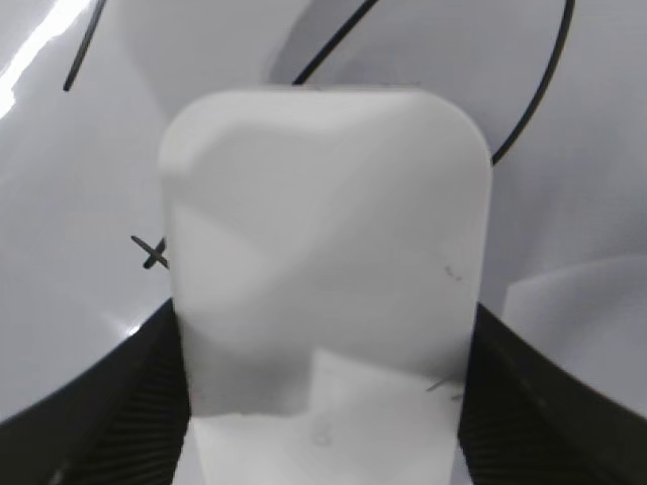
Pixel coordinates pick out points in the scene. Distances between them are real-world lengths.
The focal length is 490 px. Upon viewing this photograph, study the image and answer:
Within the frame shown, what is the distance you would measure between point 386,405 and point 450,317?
0.084ft

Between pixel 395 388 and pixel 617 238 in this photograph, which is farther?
pixel 617 238

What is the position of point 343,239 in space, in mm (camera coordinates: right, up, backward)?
(3, -3, -92)

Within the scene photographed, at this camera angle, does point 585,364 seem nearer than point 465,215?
No

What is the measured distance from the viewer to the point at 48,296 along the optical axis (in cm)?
15.8

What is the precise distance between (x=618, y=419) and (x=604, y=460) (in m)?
0.013

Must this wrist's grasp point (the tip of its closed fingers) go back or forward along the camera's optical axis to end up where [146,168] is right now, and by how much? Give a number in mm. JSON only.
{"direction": "forward", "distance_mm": 23}

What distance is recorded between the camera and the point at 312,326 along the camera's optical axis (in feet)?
0.328

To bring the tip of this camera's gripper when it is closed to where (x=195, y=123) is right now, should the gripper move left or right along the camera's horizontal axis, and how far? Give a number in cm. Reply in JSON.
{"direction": "left", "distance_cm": 2.2}

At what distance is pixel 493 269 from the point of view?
0.145 m

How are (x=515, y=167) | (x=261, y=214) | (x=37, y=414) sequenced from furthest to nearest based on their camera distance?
(x=515, y=167) > (x=261, y=214) > (x=37, y=414)

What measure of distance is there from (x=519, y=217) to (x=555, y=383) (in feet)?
0.224

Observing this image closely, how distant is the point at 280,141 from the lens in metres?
0.086

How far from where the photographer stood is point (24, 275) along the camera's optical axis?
0.157 m

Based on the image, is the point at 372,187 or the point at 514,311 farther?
the point at 514,311

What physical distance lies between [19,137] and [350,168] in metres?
0.110

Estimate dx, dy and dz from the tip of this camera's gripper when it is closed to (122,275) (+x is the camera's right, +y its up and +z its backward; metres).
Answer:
(-0.062, 0.010, -0.033)

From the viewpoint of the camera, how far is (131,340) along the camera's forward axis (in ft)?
0.307

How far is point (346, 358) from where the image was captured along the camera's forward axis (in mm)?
102

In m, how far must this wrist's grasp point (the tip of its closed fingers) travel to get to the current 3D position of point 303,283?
0.029

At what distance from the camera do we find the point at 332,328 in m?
0.100

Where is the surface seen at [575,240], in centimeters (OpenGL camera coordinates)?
(7.1, -0.5, -14.1)

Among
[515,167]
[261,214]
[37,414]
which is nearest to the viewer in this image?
[37,414]

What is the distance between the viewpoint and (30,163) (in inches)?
5.77

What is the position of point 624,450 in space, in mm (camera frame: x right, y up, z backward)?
(37, -28, -63)

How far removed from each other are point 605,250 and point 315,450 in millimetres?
97

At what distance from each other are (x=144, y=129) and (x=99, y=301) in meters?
0.057
